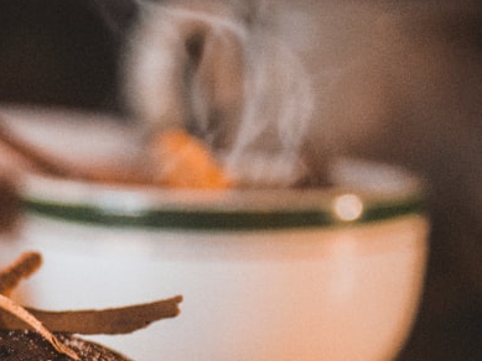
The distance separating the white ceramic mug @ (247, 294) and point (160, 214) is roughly 1 inch.
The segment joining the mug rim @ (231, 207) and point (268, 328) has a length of 1 inch.
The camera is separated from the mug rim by 16 inches.
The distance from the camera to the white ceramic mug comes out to 16 inches.
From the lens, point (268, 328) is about 16 inches away.
